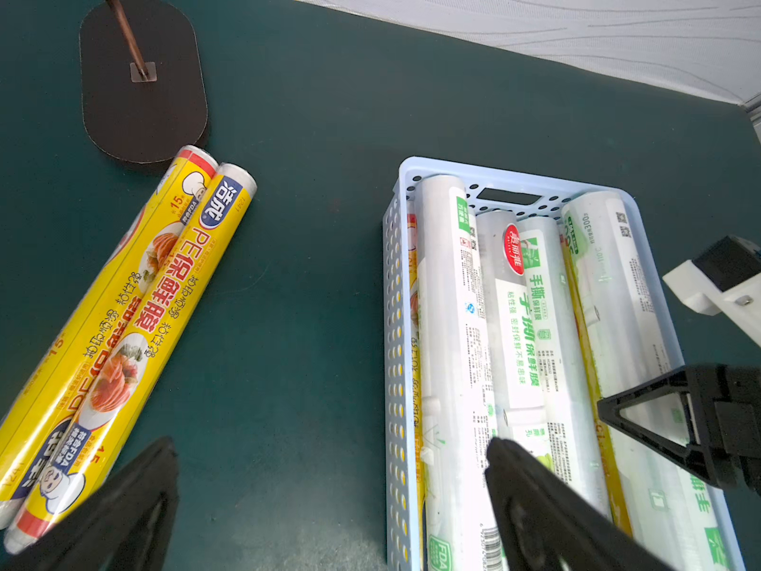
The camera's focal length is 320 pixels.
Someone named the side of the white green-printed roll at <574, 453> that the slim white cylindrical plastic-wrap roll at <457, 391> is on and got it wrong. Which side did they name, left or right? right
If the picture were mirrored horizontally, on which side of the white green-printed roll at <574, 453> would the slim white cylindrical plastic-wrap roll at <457, 391> show up, right or left? right
